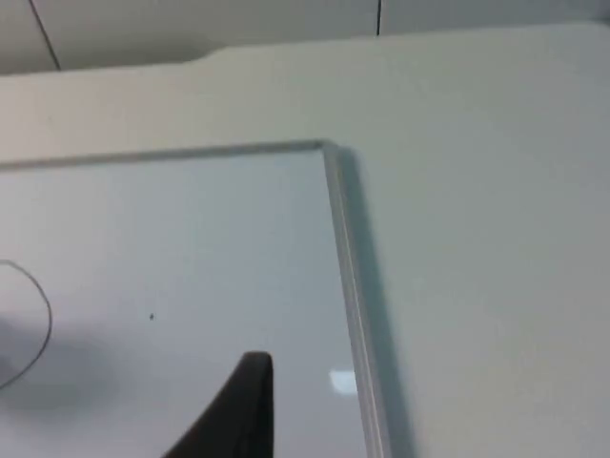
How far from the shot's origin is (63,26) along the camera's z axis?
711 mm

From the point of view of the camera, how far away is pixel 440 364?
40.9 centimetres

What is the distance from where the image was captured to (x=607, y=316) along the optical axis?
42.9cm

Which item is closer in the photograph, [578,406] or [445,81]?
[578,406]

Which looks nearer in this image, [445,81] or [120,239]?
[120,239]

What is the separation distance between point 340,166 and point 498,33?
30.7 centimetres

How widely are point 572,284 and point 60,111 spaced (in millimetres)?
533

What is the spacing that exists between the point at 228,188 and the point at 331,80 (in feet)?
0.680

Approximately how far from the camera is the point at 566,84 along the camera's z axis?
62.7 centimetres

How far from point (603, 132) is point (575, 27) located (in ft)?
0.664

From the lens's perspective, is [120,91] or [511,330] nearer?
[511,330]

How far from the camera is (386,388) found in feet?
1.303

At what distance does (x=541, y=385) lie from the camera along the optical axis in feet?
1.298

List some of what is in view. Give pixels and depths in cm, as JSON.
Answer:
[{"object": "whiteboard", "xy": [191, 249], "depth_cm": 48.2}, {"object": "drawn circle", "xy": [39, 323], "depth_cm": 43.9}]

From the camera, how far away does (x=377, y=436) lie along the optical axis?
1.215 feet

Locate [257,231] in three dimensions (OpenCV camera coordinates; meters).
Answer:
(-0.039, -0.012, 0.493)

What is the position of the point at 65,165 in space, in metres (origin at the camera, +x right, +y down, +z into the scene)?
(-0.228, -0.077, 0.560)

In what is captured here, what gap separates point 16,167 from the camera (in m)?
0.561
